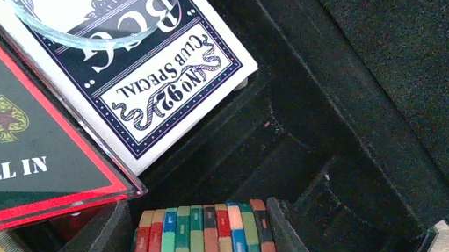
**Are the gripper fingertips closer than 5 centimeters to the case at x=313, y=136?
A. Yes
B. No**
B. No

